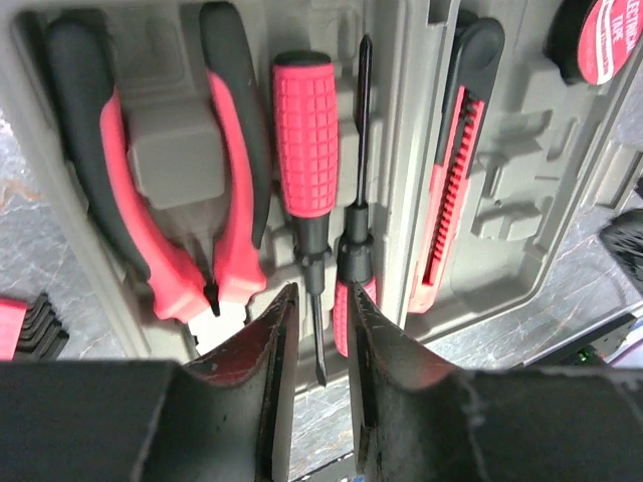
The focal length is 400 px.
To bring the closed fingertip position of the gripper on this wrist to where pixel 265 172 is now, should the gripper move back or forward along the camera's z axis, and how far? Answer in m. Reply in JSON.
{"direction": "back", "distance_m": 0.018}

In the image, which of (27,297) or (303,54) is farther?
(27,297)

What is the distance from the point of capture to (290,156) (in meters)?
0.13

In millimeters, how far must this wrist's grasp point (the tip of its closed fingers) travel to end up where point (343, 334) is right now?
67

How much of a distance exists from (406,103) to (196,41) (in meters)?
0.07

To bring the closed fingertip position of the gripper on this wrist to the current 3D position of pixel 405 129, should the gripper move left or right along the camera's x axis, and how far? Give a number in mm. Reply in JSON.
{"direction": "right", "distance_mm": 31}

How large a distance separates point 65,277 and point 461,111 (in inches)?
6.62

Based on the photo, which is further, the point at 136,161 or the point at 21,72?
the point at 136,161

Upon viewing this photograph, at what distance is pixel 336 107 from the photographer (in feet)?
0.42

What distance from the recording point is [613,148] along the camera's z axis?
0.21 m

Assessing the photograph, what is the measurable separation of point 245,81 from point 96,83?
0.04 meters

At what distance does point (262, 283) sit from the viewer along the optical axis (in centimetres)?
15.7

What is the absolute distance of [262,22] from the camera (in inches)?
4.95

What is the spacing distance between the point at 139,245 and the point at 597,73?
7.96 inches

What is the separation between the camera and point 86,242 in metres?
0.12

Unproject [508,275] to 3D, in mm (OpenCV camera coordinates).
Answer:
(129, 24, 278)

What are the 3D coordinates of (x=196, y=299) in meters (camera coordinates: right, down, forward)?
(-0.049, 0.022, 0.147)

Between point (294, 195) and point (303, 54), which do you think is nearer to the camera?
point (303, 54)

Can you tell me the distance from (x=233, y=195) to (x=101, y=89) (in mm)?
49

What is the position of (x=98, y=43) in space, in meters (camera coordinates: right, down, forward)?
(-0.056, -0.049, 0.096)

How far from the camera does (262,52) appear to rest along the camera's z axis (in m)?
0.13

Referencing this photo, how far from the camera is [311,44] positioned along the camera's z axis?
136mm

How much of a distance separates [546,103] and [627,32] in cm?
4.0

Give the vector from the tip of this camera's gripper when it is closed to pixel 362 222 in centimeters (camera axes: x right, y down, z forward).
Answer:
(1.7, -2.8, 2.1)

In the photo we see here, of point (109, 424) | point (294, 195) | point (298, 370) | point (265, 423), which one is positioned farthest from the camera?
point (298, 370)

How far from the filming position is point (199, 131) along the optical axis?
12.0cm

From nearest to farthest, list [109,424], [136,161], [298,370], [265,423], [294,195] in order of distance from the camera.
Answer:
[109,424] → [265,423] → [136,161] → [294,195] → [298,370]
